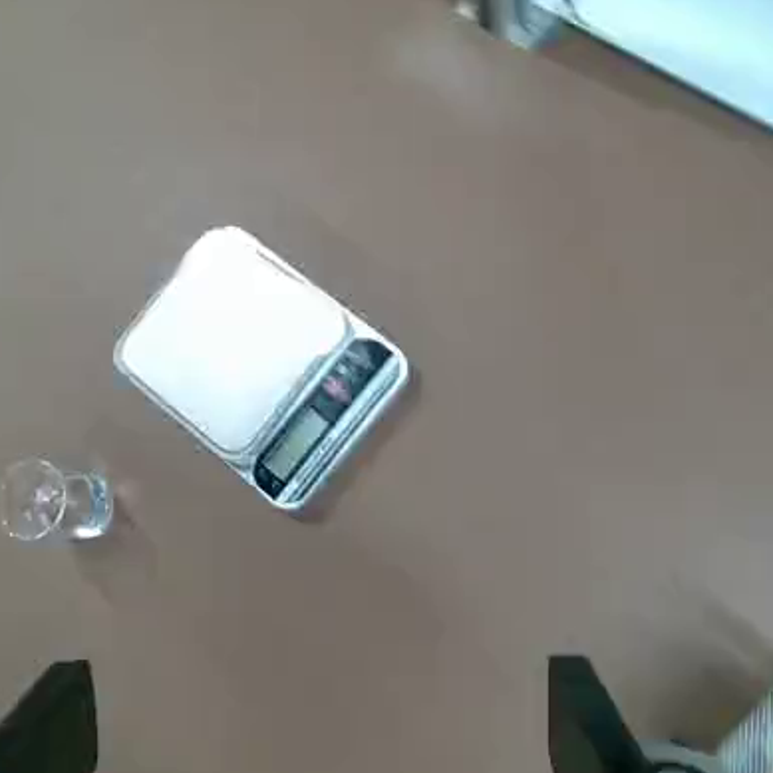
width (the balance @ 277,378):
19.6 centimeters.
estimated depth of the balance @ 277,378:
57.4 centimeters.
